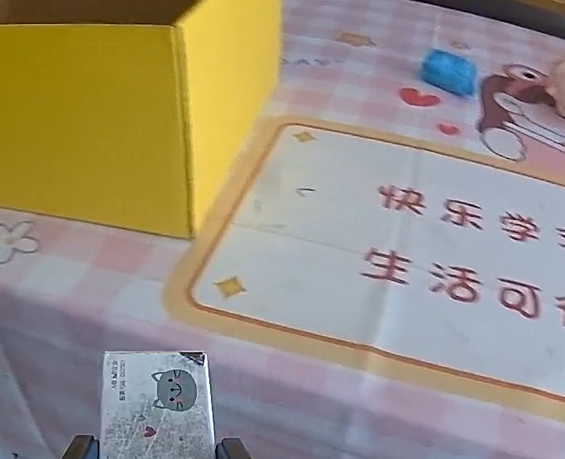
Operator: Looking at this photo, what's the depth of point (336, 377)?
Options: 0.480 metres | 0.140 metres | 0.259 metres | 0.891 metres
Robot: 0.259 metres
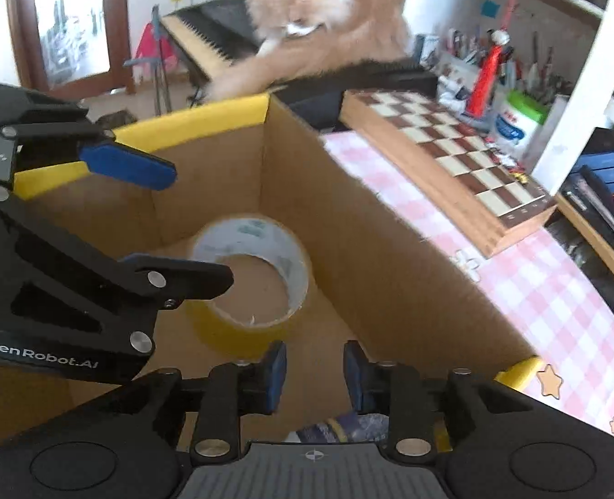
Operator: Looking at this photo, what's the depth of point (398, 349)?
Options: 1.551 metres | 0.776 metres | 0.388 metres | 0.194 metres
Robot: 0.194 metres
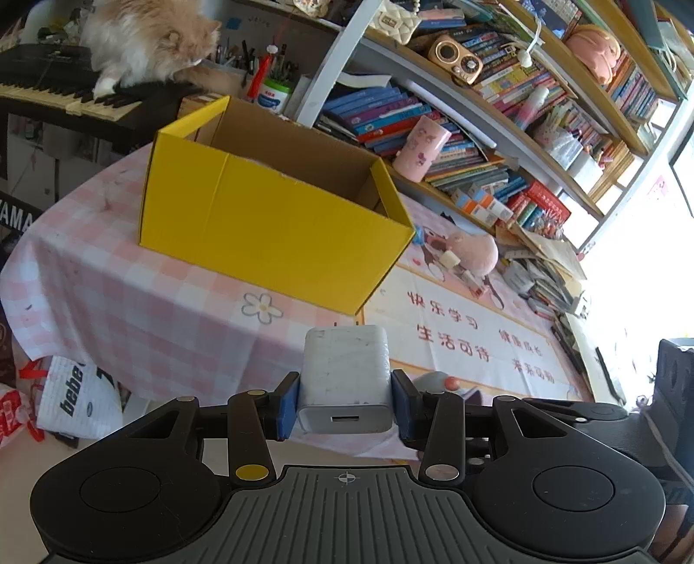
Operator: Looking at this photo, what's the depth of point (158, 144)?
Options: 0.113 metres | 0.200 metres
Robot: 0.200 metres
